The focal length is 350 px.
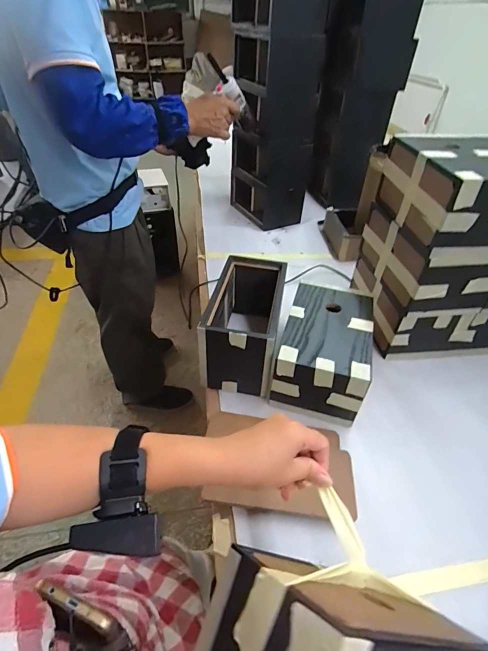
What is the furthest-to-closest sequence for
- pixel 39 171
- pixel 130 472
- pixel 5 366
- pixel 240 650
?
pixel 5 366 > pixel 39 171 > pixel 130 472 > pixel 240 650

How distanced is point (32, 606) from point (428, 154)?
25.32 inches

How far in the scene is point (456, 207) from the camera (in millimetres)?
452

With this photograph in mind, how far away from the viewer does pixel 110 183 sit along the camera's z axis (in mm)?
852

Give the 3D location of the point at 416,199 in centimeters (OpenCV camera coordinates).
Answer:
(26.3, -19.3, 53.4)

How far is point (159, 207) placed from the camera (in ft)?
5.932

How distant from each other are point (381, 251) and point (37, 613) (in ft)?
2.120

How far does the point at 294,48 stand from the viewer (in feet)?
2.409

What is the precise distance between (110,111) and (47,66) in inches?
4.44

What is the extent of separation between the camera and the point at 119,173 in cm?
84.8

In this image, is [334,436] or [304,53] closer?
[334,436]

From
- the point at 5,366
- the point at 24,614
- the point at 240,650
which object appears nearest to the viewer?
the point at 24,614

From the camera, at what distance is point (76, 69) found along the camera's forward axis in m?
0.622

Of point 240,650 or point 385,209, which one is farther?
point 385,209

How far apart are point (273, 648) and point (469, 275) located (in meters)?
0.531

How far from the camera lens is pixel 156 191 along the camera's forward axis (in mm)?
1768

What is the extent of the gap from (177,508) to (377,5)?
1.454 metres

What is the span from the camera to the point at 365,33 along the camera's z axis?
0.857 m

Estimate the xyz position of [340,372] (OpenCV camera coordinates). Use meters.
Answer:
(0.132, 0.064, 0.480)

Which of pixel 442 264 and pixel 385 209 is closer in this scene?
pixel 442 264

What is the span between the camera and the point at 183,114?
0.719m

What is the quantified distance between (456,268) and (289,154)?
0.584 m

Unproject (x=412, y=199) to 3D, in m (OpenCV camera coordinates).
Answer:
(0.261, -0.196, 0.542)
